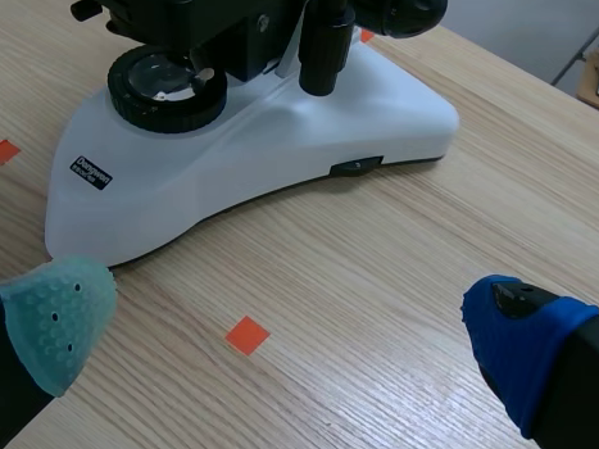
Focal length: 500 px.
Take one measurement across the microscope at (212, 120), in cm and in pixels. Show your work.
True span ≈ 26.6 cm
Edge pixels: (71, 120), (458, 120)
Apparent span = 458 - 71 = 387 px
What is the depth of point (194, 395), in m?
0.279
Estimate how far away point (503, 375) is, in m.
0.103
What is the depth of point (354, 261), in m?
0.344
